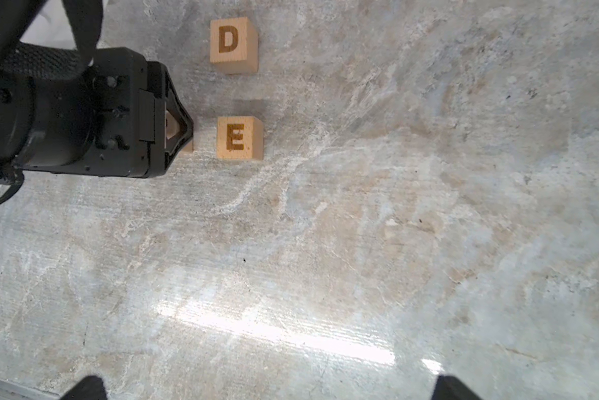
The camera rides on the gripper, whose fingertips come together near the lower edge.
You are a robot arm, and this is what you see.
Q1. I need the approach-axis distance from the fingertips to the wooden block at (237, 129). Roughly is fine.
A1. 0.19 m.

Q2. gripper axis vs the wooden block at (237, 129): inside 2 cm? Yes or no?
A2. No.

